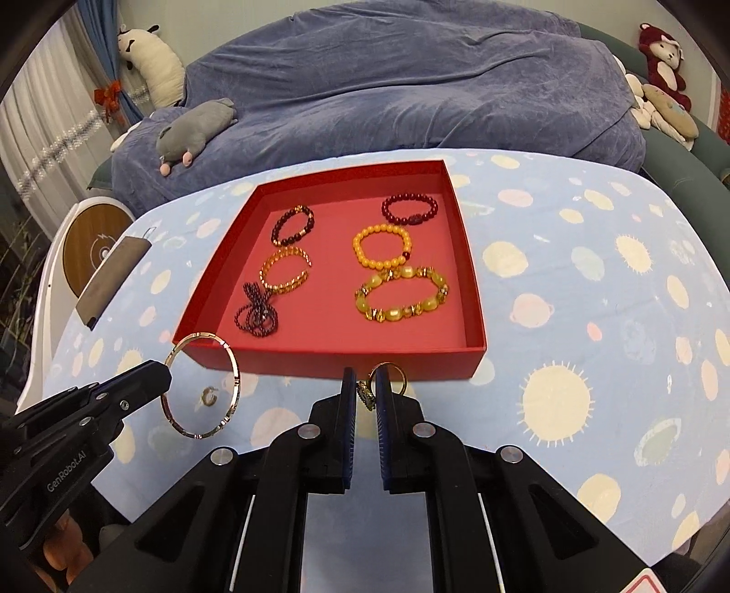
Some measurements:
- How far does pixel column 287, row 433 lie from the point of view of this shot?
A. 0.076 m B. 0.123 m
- A
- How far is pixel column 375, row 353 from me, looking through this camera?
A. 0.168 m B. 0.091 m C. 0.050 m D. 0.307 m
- A
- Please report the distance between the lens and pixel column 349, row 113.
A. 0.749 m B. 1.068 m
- A
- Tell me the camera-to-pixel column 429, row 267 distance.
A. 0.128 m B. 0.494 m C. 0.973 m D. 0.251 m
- D
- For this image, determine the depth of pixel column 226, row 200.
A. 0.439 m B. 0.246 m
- A
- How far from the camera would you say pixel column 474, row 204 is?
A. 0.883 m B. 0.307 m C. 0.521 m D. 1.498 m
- B
